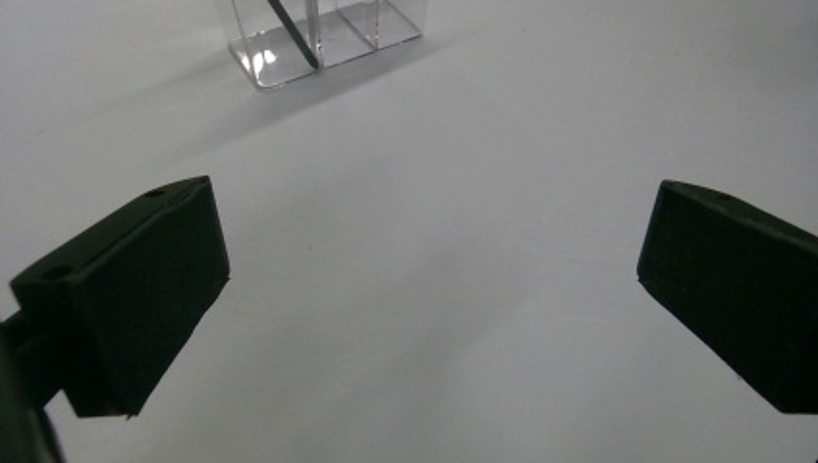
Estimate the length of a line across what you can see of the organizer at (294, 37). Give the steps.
True size ~ 10.7 cm
Opposite edges: (228, 45), (392, 45)
Size in pixels = 392 - 228 = 164 px
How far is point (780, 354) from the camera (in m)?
0.064
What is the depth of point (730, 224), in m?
0.070
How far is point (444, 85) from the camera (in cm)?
27.7
